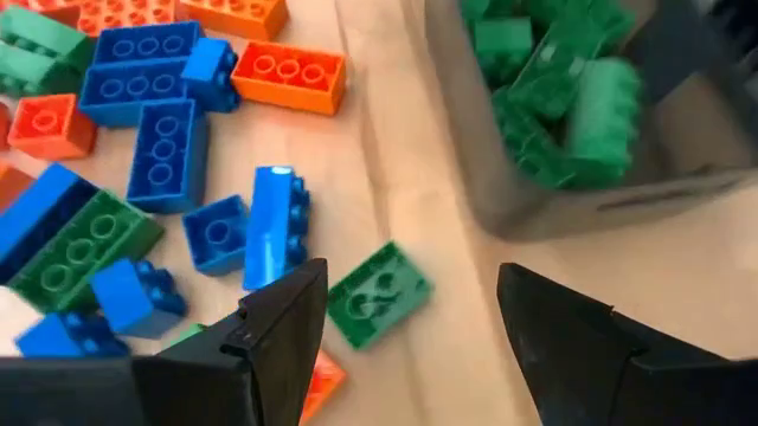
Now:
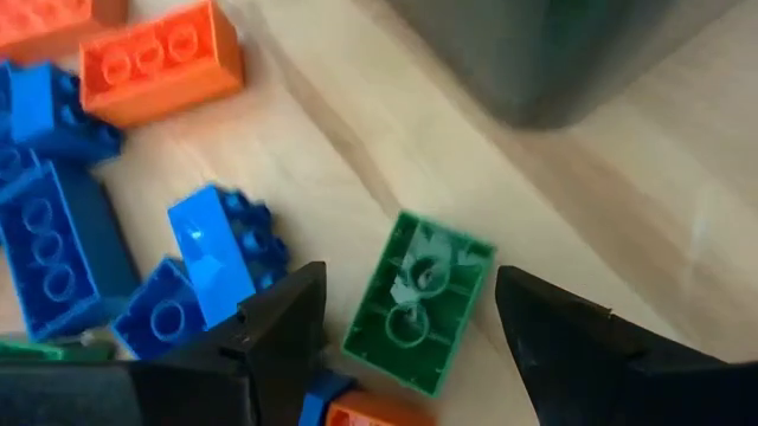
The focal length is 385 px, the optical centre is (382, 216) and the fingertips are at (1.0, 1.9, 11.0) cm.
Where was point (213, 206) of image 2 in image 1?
[286, 181]
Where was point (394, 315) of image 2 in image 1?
[356, 297]
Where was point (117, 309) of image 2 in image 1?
[188, 209]
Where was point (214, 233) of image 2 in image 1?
[278, 199]
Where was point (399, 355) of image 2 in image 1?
[348, 321]
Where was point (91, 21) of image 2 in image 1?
[261, 26]
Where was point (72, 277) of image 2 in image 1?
[170, 176]
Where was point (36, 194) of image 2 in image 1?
[172, 113]
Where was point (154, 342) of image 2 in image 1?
[201, 242]
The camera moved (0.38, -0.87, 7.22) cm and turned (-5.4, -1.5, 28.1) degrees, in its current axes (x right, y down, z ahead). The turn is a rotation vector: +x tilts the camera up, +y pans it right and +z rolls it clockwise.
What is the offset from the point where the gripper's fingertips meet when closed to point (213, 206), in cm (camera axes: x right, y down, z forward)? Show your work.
In image 1: (286, 181)
Lens distortion: small
Without the rotation = (286, 181) rotated by (5.4, 1.5, -28.1) degrees = (282, 193)
Shift in x = 282 − 213 = 69 px
Pixels from centre = 282 − 382 = -100 px
Depth = (focal length × move right − pixels from centre × move ahead) ÷ shift = (385 × 0.38 − (-100) × 7.22) ÷ 69 = (146.3 − (-722)) ÷ 69 = 868.3 ÷ 69 = 12.6 cm
Right of the camera = (x − centre x) × depth ÷ focal length = (213 − 382) × 12.6 ÷ 385 = -5.5 cm
Down from the camera = (y − centre y) × depth ÷ focal length = (206 − 216) × 12.6 ÷ 385 = -0.3 cm
From the fingertips = (right, down, depth) − fingertips = (-5.5, -0.3, 12.6) − (1.0, 1.9, 11.0) = (-6.5, -2.2, 1.6) cm
Would the fingertips close on that exact spot? no
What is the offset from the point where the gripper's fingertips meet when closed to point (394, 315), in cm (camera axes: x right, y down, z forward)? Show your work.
In image 1: (356, 297)
Lens distortion: small
Without the rotation = (356, 297) rotated by (5.4, 1.5, -28.1) degrees = (398, 261)
Shift in y = 261 − 315 = -54 px
Pixels from centre = 261 − 216 = 45 px
Depth = (focal length × move down − pixels from centre × move ahead) ÷ shift = (385 × (-0.87) − 45 × 7.22) ÷ (-54) = (-334.95 − 324.9) ÷ (-54) = -659.85 ÷ (-54) = 12.2 cm
Right of the camera = (x − centre x) × depth ÷ focal length = (394 − 382) × 12.2 ÷ 385 = 0.4 cm
Down from the camera = (y − centre y) × depth ÷ focal length = (315 − 216) × 12.2 ÷ 385 = 3.1 cm
From the fingertips = (right, down, depth) − fingertips = (0.4, 3.1, 12.2) − (1.0, 1.9, 11.0) = (-0.6, 1.2, 1.2) cm
Would the fingertips close on that exact spot? maybe
